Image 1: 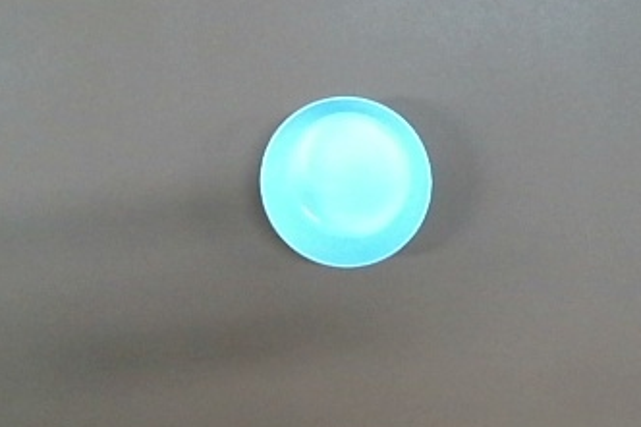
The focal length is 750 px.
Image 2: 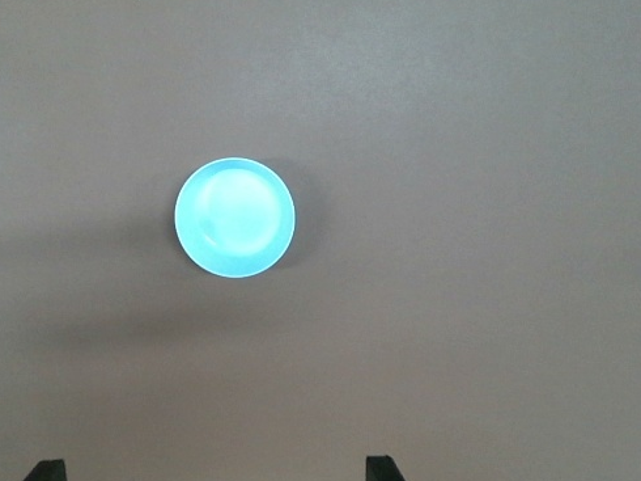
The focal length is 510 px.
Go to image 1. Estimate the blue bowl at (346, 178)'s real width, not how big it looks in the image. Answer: 12.8 centimeters
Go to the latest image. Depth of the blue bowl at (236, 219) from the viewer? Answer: 55.3 centimeters
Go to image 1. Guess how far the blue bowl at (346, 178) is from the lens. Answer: 56.9 centimeters
